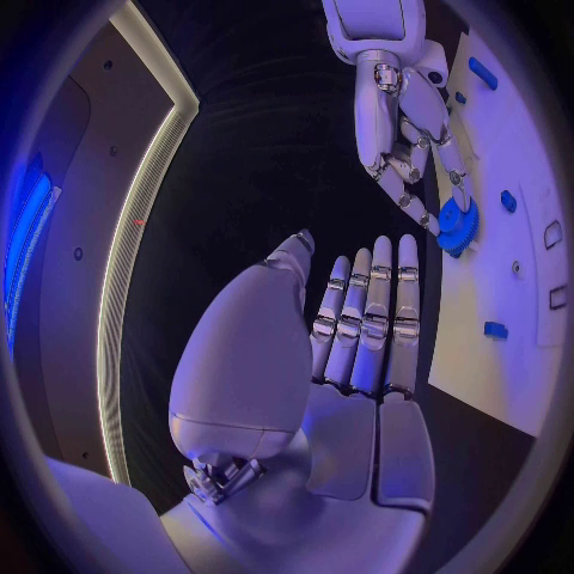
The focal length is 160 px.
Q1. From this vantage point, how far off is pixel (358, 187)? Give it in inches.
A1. About 26 in.

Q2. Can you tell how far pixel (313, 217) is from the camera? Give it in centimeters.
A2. The depth is 67 cm.

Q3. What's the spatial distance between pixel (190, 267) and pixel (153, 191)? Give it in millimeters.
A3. It's about 748 mm.

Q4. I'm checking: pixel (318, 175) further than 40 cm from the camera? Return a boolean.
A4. true

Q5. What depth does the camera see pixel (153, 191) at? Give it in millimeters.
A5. Around 904 mm.

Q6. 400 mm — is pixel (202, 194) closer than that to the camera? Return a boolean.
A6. false

